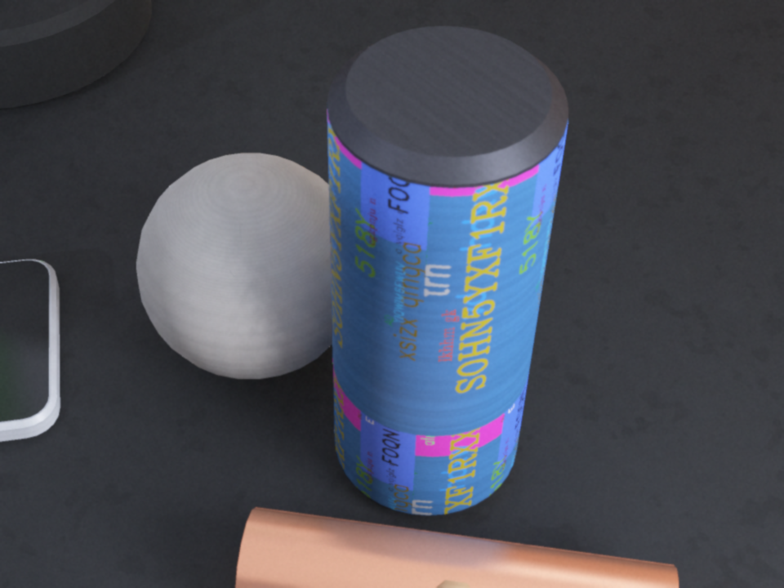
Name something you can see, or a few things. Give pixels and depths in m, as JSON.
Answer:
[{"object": "ball", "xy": [241, 266], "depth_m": 0.347}]

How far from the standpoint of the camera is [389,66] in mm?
284

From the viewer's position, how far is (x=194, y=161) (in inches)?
18.12

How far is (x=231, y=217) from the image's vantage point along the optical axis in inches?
13.76

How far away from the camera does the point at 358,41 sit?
51.0cm

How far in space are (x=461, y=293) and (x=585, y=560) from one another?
0.275 ft

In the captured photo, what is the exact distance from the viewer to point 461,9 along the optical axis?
1.724ft

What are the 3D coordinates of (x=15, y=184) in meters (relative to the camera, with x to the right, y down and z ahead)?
(-0.132, -0.039, 0.451)

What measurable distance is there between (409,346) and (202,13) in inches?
10.35

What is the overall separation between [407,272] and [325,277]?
0.074 meters

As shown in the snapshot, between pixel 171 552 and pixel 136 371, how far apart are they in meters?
0.066

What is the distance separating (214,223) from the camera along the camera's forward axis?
1.146ft

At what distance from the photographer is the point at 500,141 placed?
26.7cm

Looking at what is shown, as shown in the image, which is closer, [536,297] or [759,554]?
[536,297]

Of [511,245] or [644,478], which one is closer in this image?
[511,245]

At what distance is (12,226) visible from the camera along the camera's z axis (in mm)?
436

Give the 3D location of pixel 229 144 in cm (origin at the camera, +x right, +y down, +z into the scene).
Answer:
(-5.9, -5.5, 46.7)

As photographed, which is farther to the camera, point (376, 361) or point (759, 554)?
point (759, 554)
